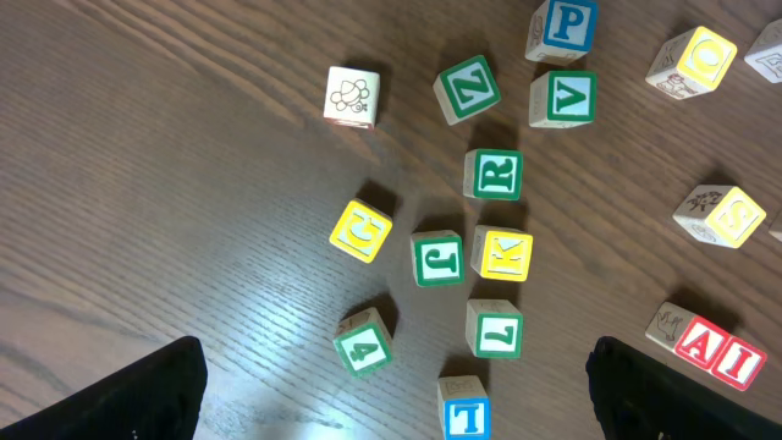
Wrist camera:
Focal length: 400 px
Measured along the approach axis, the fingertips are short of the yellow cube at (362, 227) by 5.8 inches.
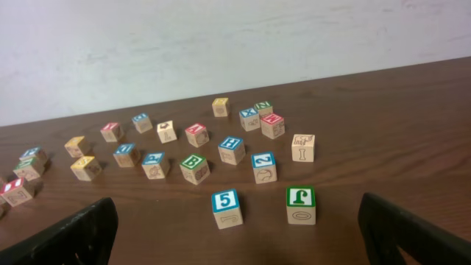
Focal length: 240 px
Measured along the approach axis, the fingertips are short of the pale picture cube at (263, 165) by 7.8 inches.
